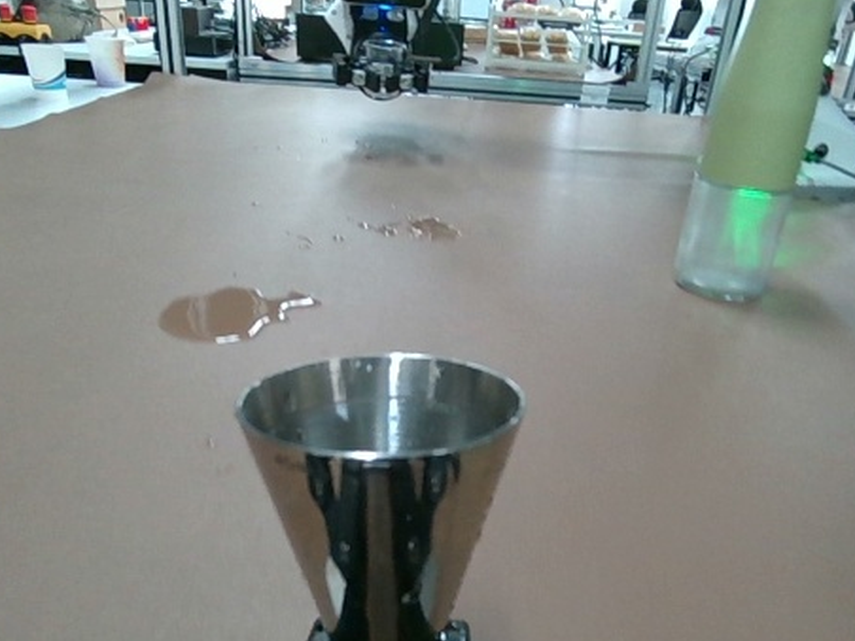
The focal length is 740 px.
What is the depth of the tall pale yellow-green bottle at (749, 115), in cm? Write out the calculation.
True size ≈ 6.7 cm
Edges: (715, 106), (808, 131)
Size in pixels = √((808 − 715)² + (131 − 106)²) = 96 px
Depth = focal length × true size ÷ size in pixels = 740 × 6.7 ÷ 96 = 51.6 cm
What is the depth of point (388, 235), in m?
0.66
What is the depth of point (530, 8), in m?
2.30
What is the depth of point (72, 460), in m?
0.33
